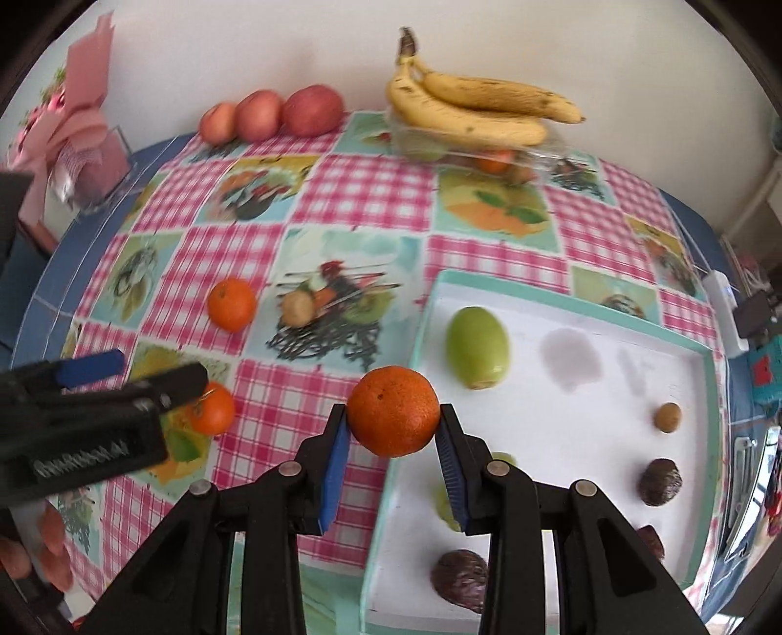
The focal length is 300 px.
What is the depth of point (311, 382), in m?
0.189
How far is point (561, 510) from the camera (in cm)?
6.1
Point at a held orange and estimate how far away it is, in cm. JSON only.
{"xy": [393, 411], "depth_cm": 10.0}
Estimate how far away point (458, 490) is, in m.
0.075
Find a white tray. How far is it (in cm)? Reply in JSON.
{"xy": [562, 429], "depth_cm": 17.1}
